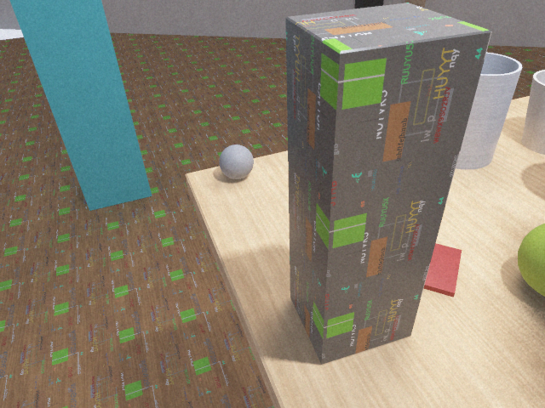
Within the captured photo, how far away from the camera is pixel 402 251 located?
24.8 cm

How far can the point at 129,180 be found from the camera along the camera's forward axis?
168.5 centimetres

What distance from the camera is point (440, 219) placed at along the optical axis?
0.794 ft

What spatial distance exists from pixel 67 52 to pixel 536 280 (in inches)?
57.52

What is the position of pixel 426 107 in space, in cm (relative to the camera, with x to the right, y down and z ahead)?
(7.1, -4.5, 19.2)

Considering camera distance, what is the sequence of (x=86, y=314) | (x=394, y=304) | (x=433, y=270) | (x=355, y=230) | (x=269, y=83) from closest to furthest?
(x=355, y=230) < (x=394, y=304) < (x=433, y=270) < (x=86, y=314) < (x=269, y=83)

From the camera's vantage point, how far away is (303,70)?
0.673 feet

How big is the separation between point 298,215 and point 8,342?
1.282 metres

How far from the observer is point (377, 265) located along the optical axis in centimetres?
24.8

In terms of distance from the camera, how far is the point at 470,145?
469 mm

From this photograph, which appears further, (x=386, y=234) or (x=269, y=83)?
(x=269, y=83)

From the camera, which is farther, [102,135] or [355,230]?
[102,135]

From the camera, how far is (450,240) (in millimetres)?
391

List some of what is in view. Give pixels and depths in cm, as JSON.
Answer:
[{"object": "ball", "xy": [236, 161], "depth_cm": 46.2}]

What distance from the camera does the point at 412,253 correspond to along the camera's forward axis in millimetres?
252

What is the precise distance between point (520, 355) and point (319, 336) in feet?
0.475

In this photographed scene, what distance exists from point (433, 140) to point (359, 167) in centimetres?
4.0

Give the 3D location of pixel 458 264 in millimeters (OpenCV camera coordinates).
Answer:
(161, 53, 359)
